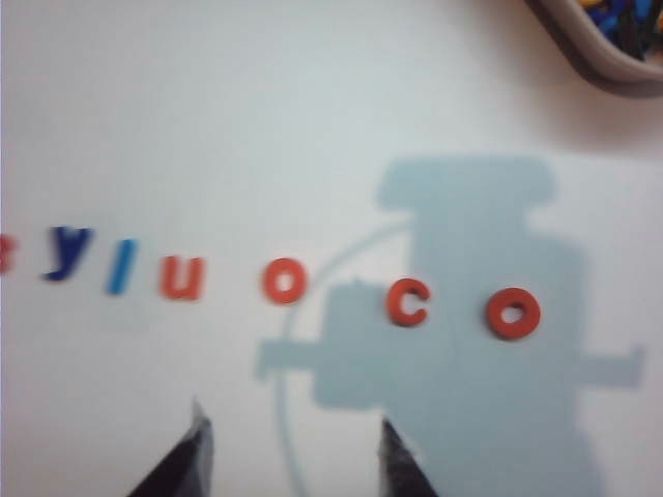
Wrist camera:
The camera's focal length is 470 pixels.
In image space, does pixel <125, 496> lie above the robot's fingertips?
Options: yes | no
no
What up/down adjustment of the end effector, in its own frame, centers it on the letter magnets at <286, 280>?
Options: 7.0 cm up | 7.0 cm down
7.0 cm down
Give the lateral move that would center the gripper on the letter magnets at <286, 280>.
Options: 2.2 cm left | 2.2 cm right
2.2 cm left
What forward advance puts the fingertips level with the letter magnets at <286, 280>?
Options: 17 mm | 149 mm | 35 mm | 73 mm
149 mm
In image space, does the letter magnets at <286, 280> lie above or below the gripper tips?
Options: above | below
above
